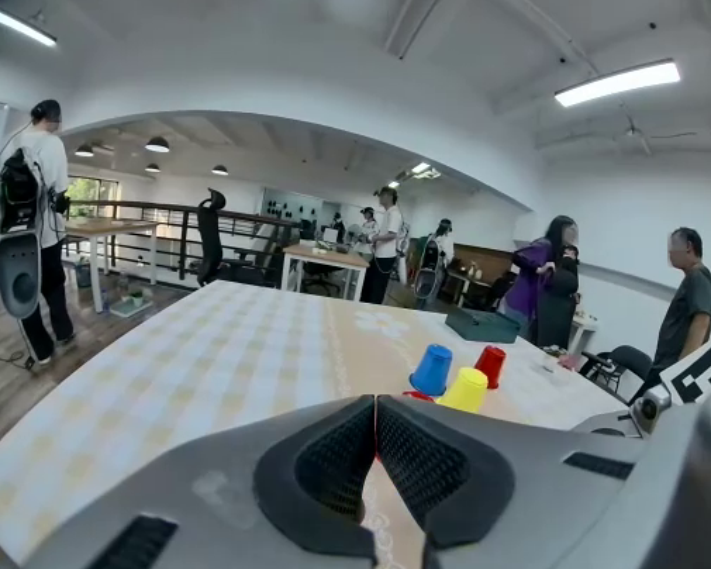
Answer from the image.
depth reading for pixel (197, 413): 7.9 in.
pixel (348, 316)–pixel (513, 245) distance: 139.8 in.
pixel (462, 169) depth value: 89.7 in.
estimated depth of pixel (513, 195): 95.4 in.
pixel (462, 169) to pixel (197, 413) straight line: 119.5 in.
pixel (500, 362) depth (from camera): 13.9 in.
